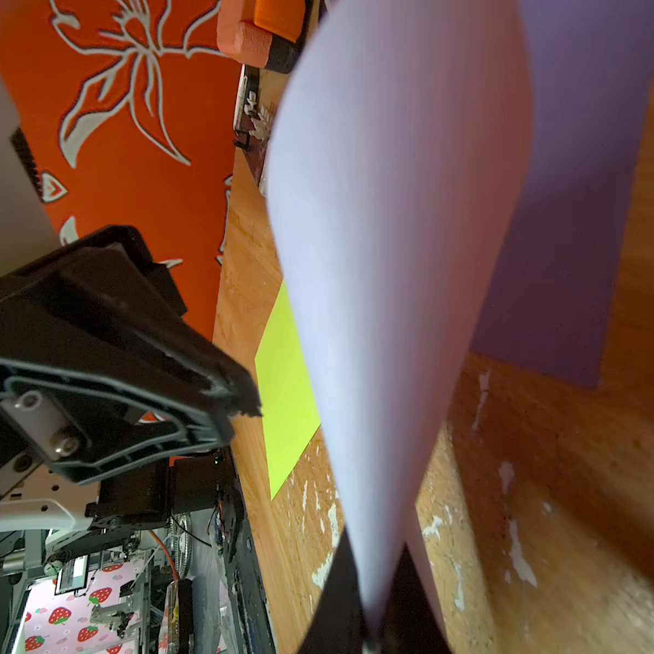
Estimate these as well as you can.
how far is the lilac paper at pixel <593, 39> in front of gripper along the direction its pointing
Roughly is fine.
7 centimetres
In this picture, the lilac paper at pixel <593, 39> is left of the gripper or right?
right
